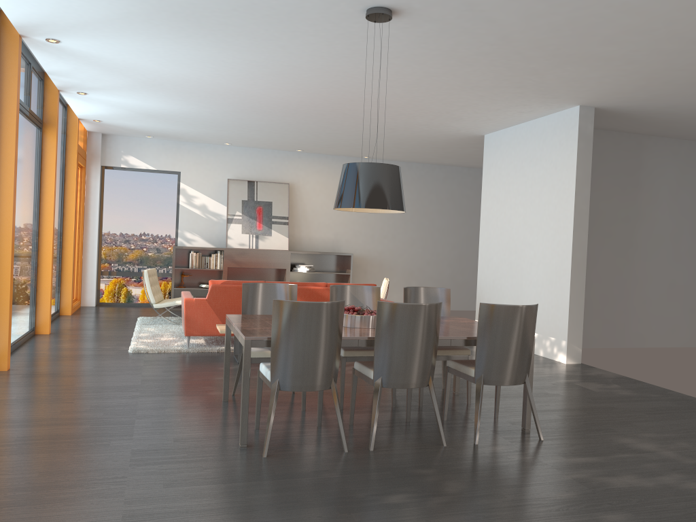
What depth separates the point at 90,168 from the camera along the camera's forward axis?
10.9 m

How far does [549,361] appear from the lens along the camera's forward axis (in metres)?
7.44

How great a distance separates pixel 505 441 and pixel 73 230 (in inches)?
310

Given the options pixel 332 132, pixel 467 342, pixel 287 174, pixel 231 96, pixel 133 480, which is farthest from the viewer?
pixel 287 174

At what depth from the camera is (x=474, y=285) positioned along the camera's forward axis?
43.9 feet

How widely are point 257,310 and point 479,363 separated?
1960mm

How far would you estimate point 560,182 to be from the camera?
760 cm

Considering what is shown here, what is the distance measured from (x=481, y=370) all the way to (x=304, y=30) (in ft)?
10.4

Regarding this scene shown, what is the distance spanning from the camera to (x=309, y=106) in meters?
8.01

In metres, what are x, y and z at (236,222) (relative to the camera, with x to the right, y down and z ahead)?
(-2.12, -0.63, 11.52)

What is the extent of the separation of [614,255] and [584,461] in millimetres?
5584

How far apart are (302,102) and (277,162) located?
4283mm

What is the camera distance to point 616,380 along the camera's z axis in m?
6.48

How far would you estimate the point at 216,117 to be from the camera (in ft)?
29.6

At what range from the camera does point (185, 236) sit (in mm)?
11523

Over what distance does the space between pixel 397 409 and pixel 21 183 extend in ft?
16.2

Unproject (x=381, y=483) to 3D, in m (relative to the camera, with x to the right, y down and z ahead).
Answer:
(0.19, 1.28, 3.38)

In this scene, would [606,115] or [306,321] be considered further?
[606,115]

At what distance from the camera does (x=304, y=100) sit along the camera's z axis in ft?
25.3

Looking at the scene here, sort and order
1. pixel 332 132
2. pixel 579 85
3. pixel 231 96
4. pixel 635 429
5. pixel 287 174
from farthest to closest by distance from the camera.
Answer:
pixel 287 174 → pixel 332 132 → pixel 231 96 → pixel 579 85 → pixel 635 429

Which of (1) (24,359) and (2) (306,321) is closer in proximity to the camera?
(2) (306,321)

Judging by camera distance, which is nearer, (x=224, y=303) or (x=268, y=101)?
(x=224, y=303)

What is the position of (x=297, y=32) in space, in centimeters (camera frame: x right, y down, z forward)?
(-44, -193, 521)
